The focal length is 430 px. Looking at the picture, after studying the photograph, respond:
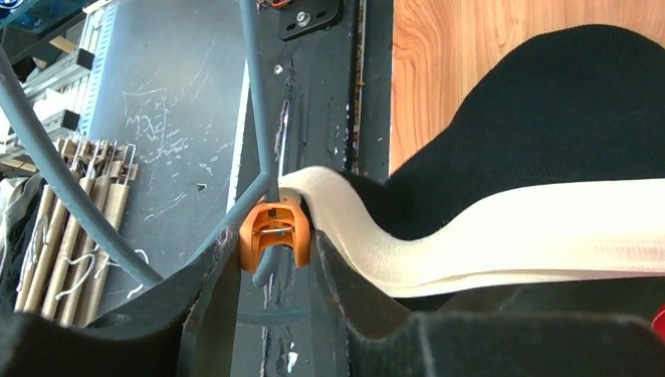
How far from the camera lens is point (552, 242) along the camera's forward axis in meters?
0.177

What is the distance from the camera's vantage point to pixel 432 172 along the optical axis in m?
0.244

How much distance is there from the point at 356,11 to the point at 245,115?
14.1 cm

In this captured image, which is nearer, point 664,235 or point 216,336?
point 216,336

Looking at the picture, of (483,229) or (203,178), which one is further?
(203,178)

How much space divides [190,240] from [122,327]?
0.374m

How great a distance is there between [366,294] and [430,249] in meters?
0.120

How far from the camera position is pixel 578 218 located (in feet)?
0.575

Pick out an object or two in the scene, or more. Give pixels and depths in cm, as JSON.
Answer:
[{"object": "orange clip", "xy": [273, 234], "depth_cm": 14.1}]

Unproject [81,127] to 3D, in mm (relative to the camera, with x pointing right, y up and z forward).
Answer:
(-394, 96, 643)

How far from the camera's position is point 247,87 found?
0.432m

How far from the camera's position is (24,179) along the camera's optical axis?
0.937 m

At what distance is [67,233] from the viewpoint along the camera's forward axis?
0.473 meters

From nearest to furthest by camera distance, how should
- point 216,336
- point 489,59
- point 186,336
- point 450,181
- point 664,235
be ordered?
1. point 186,336
2. point 216,336
3. point 664,235
4. point 450,181
5. point 489,59

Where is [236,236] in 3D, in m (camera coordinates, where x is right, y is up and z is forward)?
(-0.030, -0.015, 0.133)

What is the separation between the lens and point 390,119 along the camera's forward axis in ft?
1.109

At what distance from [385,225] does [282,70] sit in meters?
0.223

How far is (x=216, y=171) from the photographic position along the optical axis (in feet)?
1.398
